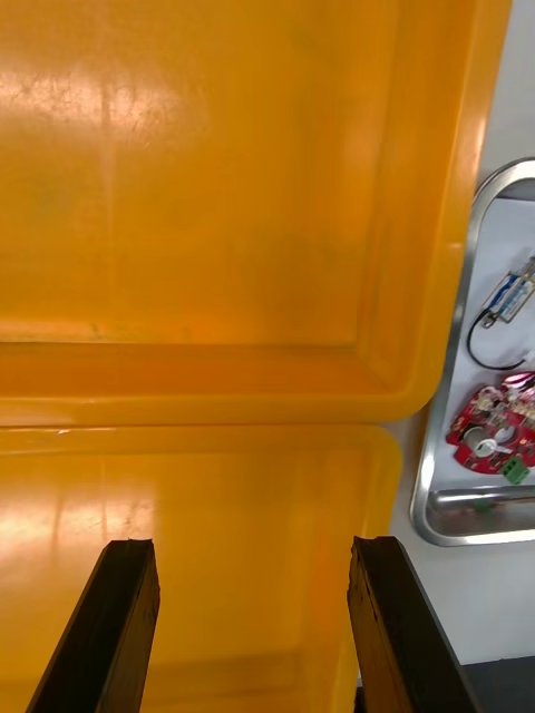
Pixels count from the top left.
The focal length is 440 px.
The camera is separated from the point at (x=241, y=174) by 24.1 centimetres.
The straight-line distance between the point at (x=241, y=174) and the point at (x=339, y=235) is 6.7 centimetres.
The depth of the point at (x=375, y=407) is 22.5 centimetres.
The direct distance between the point at (x=42, y=168) and the point at (x=242, y=93) works out to 11.2 centimetres.
Between the point at (x=339, y=235) and the point at (x=51, y=75), the one closer to the camera is the point at (x=51, y=75).
From where the picture was taken, the point at (x=42, y=168) is about 22.6 centimetres away.
The camera sees the point at (x=97, y=39) at a depth of 21.2 centimetres.
The distance from the camera to the point at (x=242, y=93) comes out to 22.9 centimetres.
